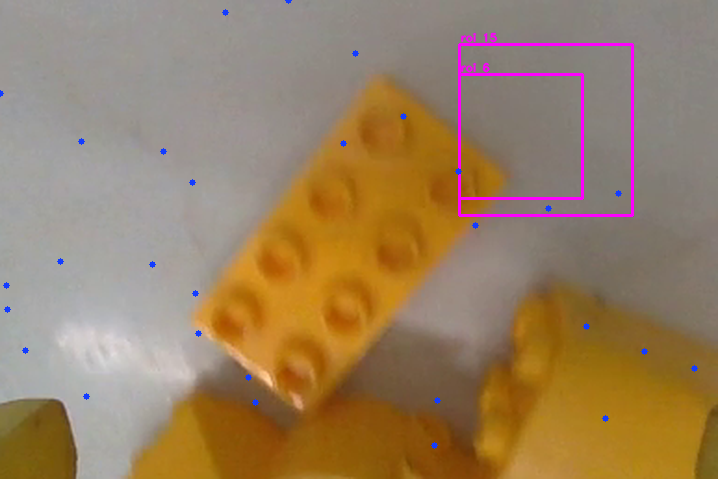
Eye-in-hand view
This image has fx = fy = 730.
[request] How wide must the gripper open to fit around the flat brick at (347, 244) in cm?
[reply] 3.1cm
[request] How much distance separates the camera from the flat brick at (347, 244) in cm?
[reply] 14.0cm
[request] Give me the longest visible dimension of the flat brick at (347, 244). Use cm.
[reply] 6.3cm
